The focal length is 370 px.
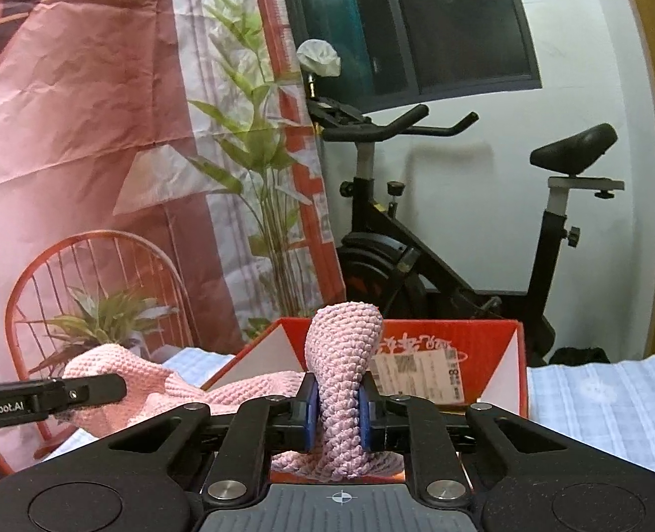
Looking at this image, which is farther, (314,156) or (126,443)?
(314,156)

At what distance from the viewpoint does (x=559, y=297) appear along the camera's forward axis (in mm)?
1066

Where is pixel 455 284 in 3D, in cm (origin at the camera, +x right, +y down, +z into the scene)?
(36.6, 5.1, 102.5)

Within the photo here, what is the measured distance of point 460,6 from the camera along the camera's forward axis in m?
1.077

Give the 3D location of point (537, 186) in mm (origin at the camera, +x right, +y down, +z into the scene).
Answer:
(658, -263, 1028)

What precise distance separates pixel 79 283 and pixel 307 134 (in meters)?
0.713

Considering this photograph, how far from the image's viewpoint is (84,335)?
1.930ft

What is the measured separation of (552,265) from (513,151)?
1.409 ft

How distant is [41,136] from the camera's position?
1.639 feet

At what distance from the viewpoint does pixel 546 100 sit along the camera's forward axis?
0.922m

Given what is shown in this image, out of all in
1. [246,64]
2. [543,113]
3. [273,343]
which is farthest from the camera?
[543,113]

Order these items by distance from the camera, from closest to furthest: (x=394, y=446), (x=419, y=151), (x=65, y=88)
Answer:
(x=394, y=446)
(x=65, y=88)
(x=419, y=151)

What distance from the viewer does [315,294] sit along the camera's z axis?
41.80 inches

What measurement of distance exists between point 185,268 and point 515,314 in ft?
2.752

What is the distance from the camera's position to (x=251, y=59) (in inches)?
33.57

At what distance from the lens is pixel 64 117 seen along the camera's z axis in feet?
1.738

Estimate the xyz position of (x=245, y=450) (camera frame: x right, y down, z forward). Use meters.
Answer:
(-0.016, 0.036, 0.066)

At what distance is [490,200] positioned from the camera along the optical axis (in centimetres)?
114.1

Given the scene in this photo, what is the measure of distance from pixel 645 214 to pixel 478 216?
1.906 ft

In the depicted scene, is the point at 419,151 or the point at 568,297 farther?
the point at 419,151

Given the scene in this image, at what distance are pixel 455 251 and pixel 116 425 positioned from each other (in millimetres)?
1218

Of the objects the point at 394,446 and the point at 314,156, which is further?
the point at 314,156

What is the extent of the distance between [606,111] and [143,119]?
121.9cm
